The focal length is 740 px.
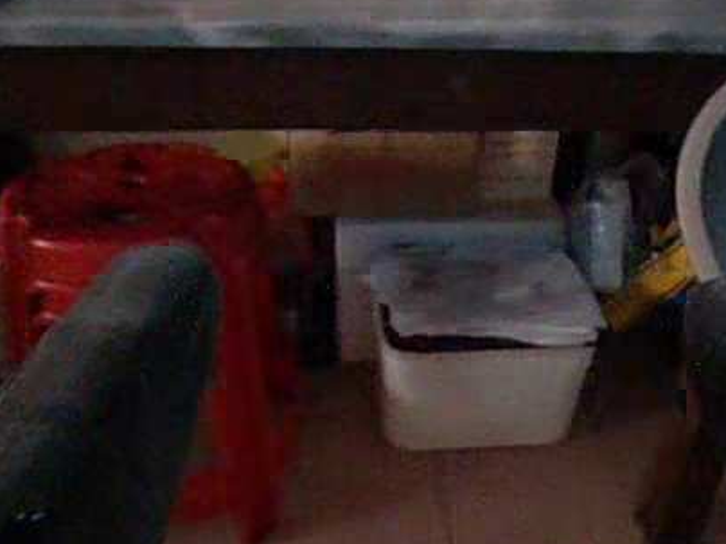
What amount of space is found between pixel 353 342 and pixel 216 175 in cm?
46.2

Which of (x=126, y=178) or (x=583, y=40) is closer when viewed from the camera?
(x=583, y=40)

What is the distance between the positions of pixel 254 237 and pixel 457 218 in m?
0.386

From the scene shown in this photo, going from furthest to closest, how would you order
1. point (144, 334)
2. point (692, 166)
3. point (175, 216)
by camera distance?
point (175, 216)
point (692, 166)
point (144, 334)

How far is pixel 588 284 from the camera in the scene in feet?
3.477

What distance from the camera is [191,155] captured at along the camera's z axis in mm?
954

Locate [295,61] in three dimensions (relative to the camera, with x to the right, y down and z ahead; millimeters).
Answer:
(-51, -161, 557)

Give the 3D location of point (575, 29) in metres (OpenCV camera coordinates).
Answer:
(0.168, -0.191, 0.559)

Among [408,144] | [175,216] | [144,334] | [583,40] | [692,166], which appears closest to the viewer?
[144,334]

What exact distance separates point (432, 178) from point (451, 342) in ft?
0.940

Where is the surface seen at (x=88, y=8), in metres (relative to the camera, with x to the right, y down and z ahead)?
(-0.217, -0.211, 0.587)

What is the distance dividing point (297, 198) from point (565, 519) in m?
0.616

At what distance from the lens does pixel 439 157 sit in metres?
1.123

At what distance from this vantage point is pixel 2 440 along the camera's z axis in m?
0.064

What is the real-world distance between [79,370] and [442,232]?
1085 mm

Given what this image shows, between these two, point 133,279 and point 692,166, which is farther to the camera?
point 692,166

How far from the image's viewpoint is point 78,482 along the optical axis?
0.064m

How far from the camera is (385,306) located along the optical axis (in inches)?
40.51

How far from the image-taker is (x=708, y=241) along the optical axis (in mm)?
169

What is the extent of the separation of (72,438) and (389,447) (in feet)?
3.645

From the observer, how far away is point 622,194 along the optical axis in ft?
3.637

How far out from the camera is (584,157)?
46.78 inches

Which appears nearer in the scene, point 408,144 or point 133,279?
point 133,279
